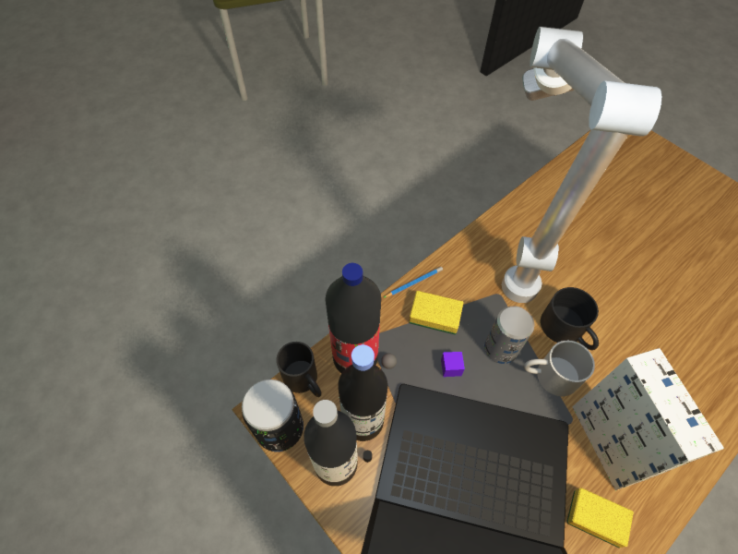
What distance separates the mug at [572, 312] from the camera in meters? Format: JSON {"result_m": 1.06}
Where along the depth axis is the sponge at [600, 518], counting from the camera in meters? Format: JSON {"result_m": 0.83}
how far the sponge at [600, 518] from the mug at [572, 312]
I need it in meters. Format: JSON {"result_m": 0.39}
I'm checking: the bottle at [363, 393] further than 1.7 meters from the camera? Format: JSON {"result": false}
